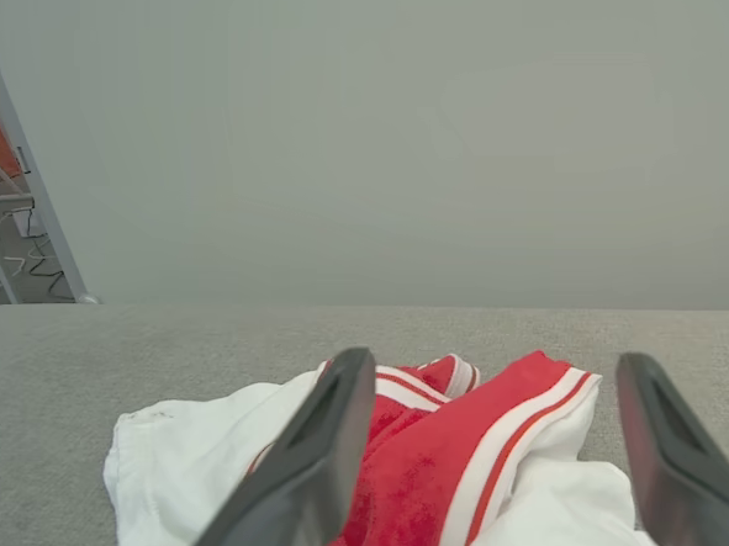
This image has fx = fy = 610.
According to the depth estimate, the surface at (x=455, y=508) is 20.5 centimetres from the camera.
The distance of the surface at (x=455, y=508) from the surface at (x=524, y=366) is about 8.9 centimetres.
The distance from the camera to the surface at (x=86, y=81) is 77.6 centimetres.
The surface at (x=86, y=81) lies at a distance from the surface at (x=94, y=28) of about 6.5 centimetres.
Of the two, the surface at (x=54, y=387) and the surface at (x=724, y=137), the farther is the surface at (x=724, y=137).
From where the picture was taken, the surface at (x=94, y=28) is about 74.0 centimetres away.
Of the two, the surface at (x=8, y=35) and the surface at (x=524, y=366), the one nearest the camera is the surface at (x=524, y=366).
